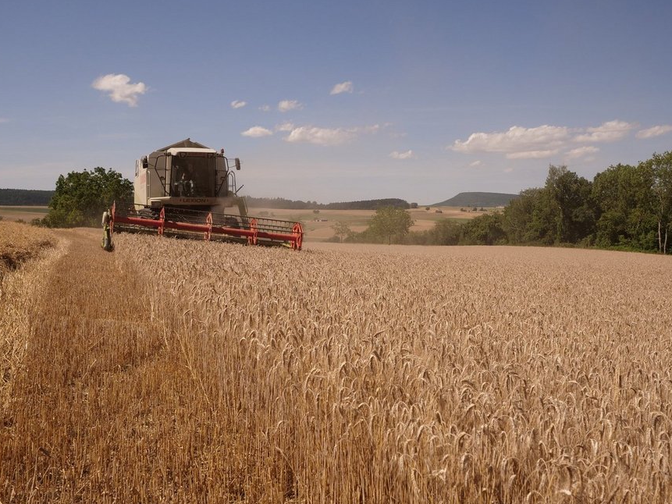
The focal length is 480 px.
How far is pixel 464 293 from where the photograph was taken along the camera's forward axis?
325 inches

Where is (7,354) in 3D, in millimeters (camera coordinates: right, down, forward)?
(-3575, 1118, 5285)

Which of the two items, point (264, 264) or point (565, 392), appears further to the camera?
point (264, 264)

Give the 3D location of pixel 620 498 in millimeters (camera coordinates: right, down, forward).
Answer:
(1042, 903, 1770)

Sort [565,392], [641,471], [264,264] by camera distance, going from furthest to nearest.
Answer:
[264,264]
[565,392]
[641,471]

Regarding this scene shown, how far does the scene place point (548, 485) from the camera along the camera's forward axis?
1.92 metres

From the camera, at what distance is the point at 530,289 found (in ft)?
32.9

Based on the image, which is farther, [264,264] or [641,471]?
[264,264]

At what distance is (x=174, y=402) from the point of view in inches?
167

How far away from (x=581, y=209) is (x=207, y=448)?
6839 cm

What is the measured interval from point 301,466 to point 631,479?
1.92 metres

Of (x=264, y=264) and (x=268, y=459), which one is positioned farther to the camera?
(x=264, y=264)

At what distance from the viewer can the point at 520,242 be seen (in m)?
70.7

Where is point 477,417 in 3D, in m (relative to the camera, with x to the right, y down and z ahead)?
(0.75, 0.88, 2.55)

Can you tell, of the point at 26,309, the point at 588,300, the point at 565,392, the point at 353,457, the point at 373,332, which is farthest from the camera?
the point at 588,300

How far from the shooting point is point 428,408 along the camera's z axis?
2.57 meters

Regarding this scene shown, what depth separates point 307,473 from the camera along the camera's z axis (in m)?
2.87

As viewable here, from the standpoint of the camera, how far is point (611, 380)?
3.49m

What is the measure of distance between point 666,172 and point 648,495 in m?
60.2

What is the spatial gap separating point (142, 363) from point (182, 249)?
7689 mm

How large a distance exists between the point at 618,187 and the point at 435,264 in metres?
53.6

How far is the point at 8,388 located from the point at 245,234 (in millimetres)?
13051

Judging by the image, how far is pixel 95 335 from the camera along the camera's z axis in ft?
20.1
